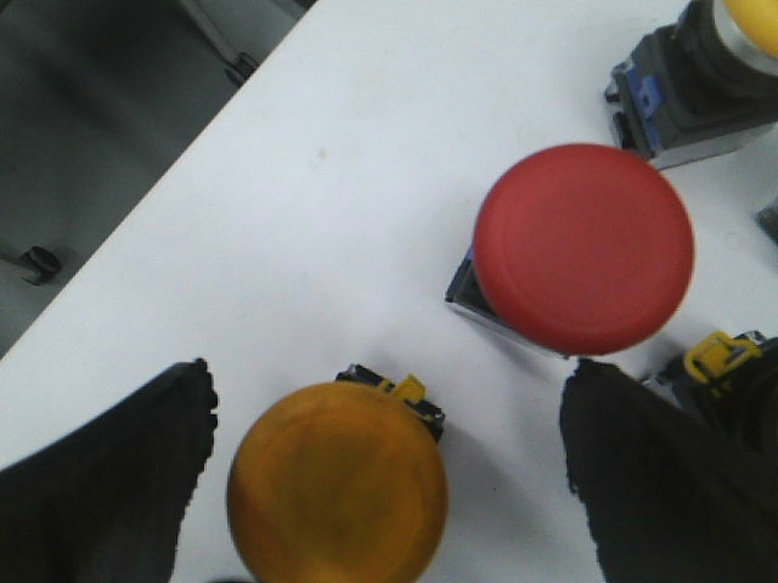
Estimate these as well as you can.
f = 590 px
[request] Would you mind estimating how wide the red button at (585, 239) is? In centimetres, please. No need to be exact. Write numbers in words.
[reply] Four centimetres
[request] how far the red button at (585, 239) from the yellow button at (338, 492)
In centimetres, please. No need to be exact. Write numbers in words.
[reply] Six centimetres
